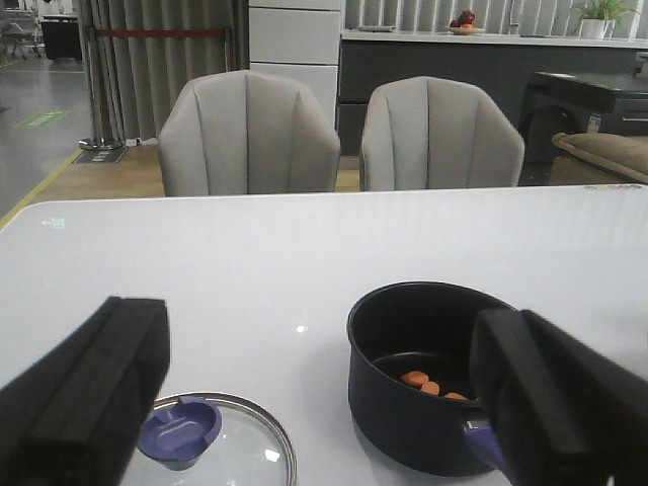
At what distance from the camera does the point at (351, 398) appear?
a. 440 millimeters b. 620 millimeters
a.
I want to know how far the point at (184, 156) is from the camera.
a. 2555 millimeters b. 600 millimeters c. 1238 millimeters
c.
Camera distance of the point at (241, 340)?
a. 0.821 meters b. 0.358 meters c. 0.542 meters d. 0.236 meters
c.
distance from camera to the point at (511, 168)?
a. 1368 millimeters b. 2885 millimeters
a.
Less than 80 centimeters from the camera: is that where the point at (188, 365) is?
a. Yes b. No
a.
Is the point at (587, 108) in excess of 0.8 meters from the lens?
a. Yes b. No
a.
